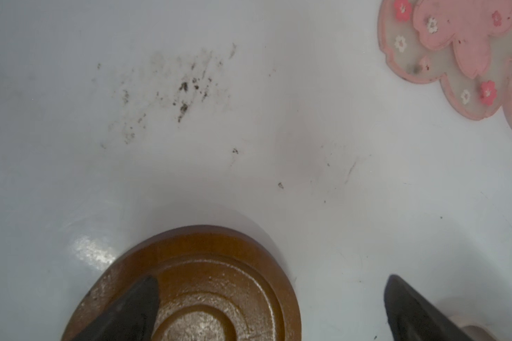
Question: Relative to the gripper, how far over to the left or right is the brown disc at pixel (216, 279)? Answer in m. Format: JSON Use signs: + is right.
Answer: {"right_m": -0.026}

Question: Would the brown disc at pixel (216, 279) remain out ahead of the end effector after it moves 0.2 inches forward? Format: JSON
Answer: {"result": true}

